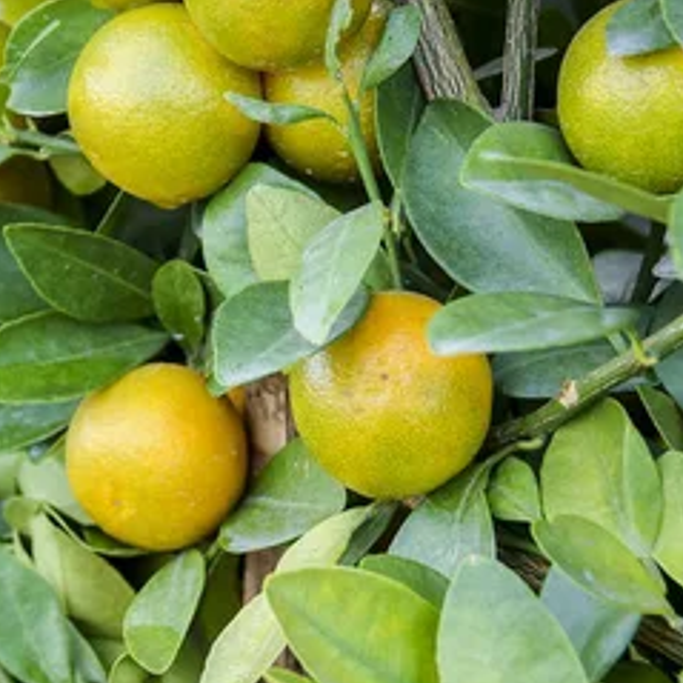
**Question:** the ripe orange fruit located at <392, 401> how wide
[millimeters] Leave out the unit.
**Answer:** 37

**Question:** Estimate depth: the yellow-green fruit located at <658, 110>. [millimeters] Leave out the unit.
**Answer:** 454

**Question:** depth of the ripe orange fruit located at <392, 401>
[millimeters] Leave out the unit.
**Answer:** 470

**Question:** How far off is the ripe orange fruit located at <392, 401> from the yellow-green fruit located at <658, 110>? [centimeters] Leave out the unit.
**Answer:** 7.5

